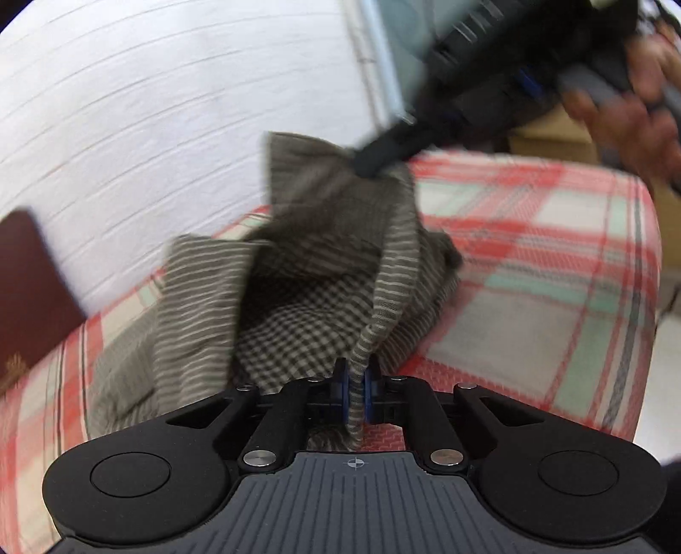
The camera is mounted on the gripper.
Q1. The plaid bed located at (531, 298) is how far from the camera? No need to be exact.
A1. 0.21 m.

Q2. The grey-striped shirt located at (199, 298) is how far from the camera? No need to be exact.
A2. 0.16 m.

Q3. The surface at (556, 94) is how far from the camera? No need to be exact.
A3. 0.11 m.

